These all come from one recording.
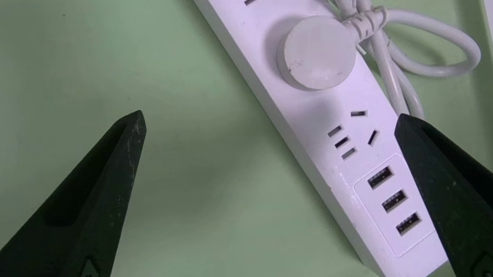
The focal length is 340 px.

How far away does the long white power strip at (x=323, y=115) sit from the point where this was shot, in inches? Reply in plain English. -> The distance from the camera to the long white power strip at (x=323, y=115) is 6 inches.
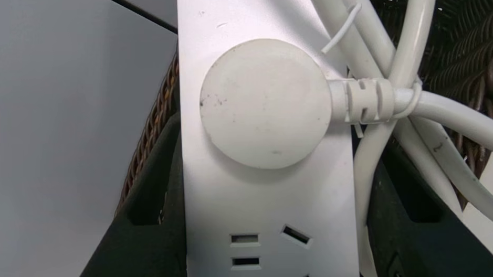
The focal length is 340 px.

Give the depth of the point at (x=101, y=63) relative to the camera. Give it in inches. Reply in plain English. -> From where the picture was taken, the point at (x=101, y=63) is about 8 inches away.
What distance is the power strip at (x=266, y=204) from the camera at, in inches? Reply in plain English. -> The power strip at (x=266, y=204) appears at a camera distance of 4 inches.
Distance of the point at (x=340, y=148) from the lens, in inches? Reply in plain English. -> In this image, the depth of the point at (x=340, y=148) is roughly 4 inches.
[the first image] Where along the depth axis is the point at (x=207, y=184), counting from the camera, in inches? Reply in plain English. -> Measured from the camera, the point at (x=207, y=184) is 7 inches away.
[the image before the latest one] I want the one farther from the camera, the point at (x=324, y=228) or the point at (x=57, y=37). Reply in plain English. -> Of the point at (x=324, y=228) and the point at (x=57, y=37), the more remote from the camera is the point at (x=324, y=228).
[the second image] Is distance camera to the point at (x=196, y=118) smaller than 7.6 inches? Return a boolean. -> True
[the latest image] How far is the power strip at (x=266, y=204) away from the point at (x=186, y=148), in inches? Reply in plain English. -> The direct distance between the power strip at (x=266, y=204) and the point at (x=186, y=148) works out to 1 inch.
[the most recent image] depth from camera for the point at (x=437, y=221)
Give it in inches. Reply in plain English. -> The scene depth at the point at (x=437, y=221) is 4 inches.
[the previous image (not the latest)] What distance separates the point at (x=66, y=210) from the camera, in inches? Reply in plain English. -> In camera coordinates, the point at (x=66, y=210) has a depth of 3 inches.
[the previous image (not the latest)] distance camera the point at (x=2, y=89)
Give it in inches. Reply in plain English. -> Measured from the camera, the point at (x=2, y=89) is 6 inches away.
